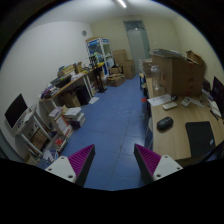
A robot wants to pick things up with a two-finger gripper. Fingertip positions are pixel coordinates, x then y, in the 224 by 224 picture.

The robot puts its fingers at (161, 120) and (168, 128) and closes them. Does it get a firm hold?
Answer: Yes

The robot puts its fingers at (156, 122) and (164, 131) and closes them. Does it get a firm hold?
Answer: Yes

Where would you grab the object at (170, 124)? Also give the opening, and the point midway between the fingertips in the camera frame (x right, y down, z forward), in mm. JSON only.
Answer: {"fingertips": [[158, 120], [164, 131]], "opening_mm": 79, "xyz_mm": [248, 71, 387]}

